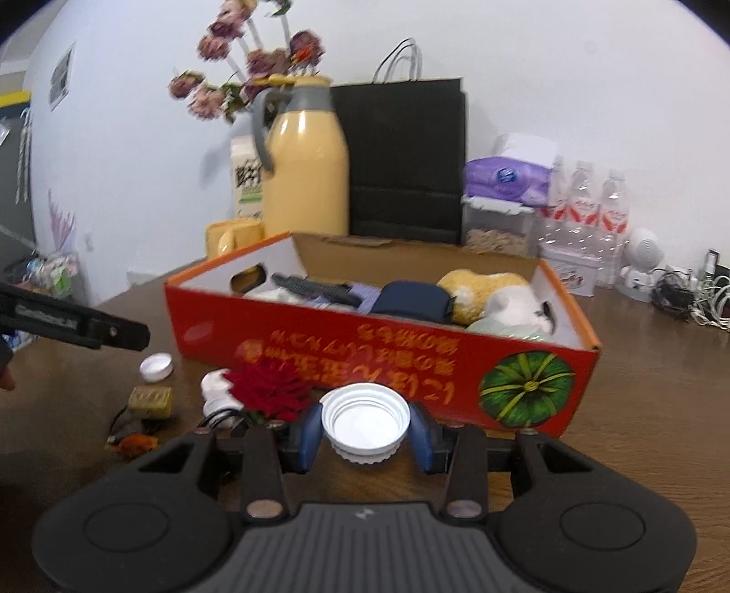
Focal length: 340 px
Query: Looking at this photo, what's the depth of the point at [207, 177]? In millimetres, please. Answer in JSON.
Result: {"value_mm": 803}
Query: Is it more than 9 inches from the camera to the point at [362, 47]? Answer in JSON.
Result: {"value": true}
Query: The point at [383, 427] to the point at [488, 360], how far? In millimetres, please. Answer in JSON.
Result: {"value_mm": 88}
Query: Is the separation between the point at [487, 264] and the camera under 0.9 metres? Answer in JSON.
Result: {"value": true}
